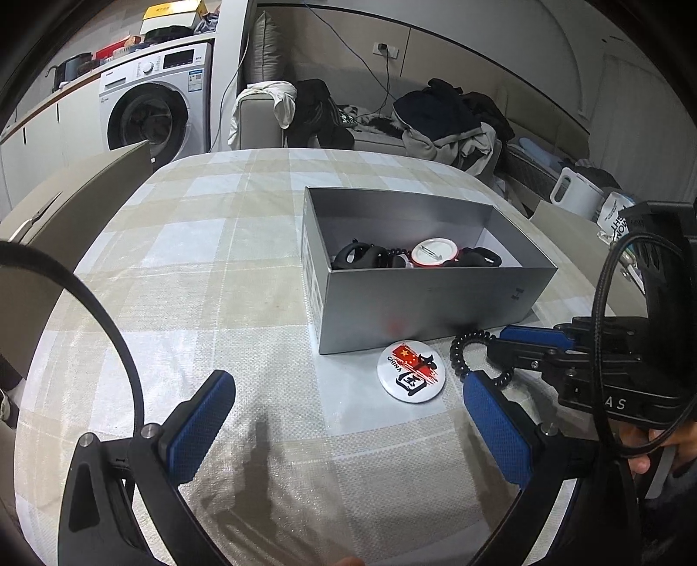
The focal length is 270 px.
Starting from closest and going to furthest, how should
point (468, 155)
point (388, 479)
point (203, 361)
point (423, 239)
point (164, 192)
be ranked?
point (388, 479)
point (203, 361)
point (423, 239)
point (164, 192)
point (468, 155)

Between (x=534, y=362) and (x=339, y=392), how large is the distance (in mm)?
120

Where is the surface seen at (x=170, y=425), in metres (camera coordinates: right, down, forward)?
(-0.057, 0.041, 0.064)

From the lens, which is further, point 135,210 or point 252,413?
point 135,210

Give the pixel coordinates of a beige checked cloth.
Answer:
(196, 261)

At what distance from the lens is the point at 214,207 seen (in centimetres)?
27.1

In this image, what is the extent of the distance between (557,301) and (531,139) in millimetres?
2490

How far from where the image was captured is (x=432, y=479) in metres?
0.111

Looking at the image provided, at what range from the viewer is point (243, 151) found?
445 millimetres

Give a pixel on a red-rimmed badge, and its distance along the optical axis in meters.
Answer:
[436, 253], 0.220 meters

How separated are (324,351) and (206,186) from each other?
305 mm

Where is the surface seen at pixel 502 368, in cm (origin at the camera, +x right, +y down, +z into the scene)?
(11.3, 5.2, 16.8)

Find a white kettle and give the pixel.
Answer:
[575, 196]

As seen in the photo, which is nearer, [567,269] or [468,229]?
[468,229]

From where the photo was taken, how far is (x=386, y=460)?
0.118 m

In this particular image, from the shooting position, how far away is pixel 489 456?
0.121 m

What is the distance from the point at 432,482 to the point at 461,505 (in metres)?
0.023

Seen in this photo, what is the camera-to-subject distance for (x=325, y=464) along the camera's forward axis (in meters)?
0.113

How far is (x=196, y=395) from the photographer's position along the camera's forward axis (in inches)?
3.29

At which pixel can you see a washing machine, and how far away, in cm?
[153, 113], 79.5 cm

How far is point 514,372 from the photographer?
0.168m
